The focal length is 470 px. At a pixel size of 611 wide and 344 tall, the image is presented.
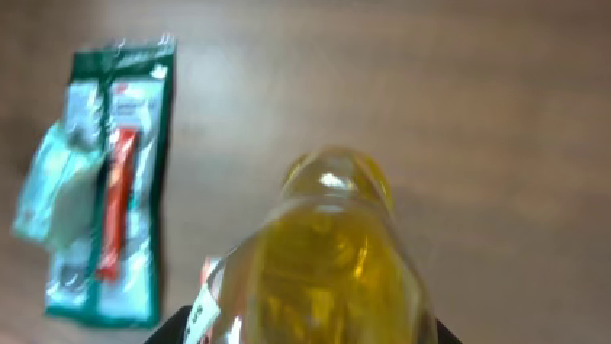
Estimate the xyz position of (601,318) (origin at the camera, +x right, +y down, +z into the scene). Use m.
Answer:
(0.215, 0.106, 0.342)

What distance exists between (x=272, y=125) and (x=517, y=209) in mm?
220

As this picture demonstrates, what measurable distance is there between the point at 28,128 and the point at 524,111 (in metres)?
0.524

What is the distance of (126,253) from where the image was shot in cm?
46.8

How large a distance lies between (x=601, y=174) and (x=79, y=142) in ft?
1.577

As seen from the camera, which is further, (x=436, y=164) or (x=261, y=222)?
(x=261, y=222)

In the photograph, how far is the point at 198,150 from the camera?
463mm

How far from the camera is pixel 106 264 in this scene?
471 mm

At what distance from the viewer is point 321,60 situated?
421 millimetres

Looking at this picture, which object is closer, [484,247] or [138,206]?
[484,247]

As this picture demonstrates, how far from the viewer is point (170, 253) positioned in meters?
0.470

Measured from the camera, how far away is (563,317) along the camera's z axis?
13.79 inches

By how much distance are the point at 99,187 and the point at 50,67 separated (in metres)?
0.166

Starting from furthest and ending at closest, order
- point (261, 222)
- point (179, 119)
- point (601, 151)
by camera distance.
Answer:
point (179, 119) → point (261, 222) → point (601, 151)

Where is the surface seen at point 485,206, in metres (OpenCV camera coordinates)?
(0.142, 0.027, 0.371)

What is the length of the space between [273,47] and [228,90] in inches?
2.38

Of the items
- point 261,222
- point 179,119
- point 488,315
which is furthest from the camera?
point 179,119

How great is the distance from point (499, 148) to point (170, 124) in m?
0.309

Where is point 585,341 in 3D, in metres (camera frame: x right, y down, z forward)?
(0.205, 0.124, 0.345)

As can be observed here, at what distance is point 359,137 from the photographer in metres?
0.408

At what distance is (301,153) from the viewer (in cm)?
42.5

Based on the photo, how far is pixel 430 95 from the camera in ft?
1.273

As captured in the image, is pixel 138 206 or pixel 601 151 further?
pixel 138 206
